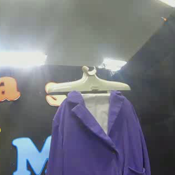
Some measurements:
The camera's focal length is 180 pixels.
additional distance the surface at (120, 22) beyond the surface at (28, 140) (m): 1.74
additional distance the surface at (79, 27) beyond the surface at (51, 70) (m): 1.23
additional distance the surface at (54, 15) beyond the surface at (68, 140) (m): 1.80
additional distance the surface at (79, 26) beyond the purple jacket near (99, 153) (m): 2.17
